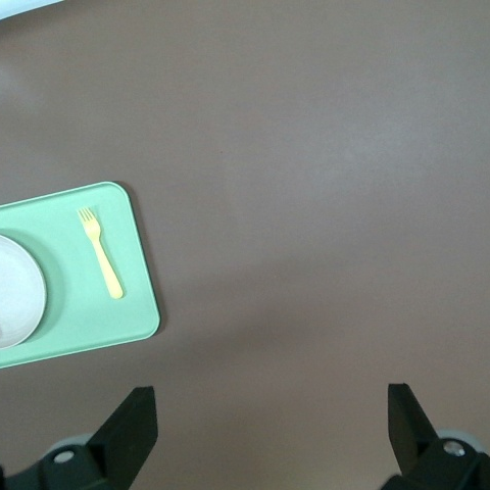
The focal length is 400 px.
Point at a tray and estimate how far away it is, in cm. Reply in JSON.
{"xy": [123, 305], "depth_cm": 65.7}
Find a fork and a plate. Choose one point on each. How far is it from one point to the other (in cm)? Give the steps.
Fork: pixel (103, 260), depth ~ 64.8 cm
Plate: pixel (9, 290), depth ~ 65.7 cm
Difference across the image ~ 17.1 cm
Depth difference = 65.7 - 64.8 = 0.9 cm
Total distance = sqrt(difference across the image**2 + depth difference**2) = sqrt(17.1**2 + 0.9**2) = 17.1 cm
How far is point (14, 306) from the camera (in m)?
0.660
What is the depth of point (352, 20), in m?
0.593
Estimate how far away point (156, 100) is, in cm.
61.9
